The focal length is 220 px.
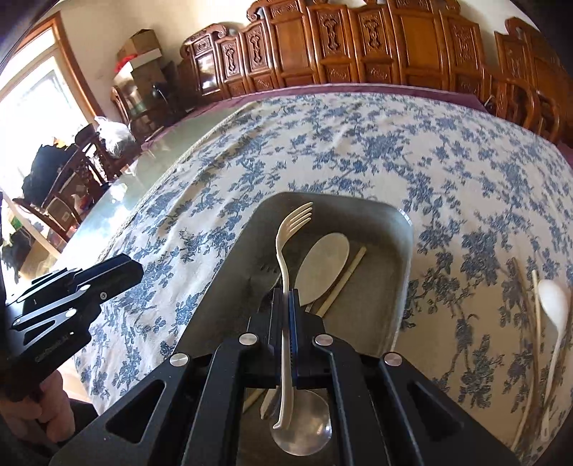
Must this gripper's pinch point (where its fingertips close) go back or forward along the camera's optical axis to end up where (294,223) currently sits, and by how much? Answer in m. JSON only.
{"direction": "forward", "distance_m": 0.029}

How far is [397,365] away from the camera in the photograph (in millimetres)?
61

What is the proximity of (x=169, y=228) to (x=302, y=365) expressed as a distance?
29.2cm

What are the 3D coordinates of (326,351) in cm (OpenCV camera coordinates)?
(1.5, 3.9, 7.1)

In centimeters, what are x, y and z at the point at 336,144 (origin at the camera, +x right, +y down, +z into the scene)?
(8.0, -15.0, 31.1)

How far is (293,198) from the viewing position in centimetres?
18.3

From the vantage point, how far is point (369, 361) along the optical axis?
0.229ft

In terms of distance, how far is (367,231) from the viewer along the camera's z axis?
175 mm

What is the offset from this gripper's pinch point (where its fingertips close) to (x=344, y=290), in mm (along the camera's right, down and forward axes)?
(47, 3, 42)

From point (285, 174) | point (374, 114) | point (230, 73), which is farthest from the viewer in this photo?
point (230, 73)

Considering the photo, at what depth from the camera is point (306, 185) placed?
0.878 ft

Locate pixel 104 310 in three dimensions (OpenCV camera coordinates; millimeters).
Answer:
(-266, 101, 231)

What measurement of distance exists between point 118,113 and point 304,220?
2152 mm

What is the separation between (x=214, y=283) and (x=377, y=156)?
26.3 cm

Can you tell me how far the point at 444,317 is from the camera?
0.13 meters

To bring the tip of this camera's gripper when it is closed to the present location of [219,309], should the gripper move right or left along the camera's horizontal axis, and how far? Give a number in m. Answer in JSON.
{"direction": "left", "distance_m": 0.050}

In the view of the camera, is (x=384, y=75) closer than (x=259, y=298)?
No

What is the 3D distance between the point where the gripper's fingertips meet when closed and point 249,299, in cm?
6.1

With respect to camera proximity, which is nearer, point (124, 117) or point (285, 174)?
point (285, 174)

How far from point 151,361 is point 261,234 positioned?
17.5 cm

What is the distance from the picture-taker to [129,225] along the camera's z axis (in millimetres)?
348

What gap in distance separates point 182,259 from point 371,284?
208mm

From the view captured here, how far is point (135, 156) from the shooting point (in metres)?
1.35

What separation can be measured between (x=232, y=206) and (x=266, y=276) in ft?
0.43

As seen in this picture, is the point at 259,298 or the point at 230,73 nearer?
the point at 259,298

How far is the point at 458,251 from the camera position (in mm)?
160

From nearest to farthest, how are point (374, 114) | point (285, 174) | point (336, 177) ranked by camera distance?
point (336, 177) < point (285, 174) < point (374, 114)
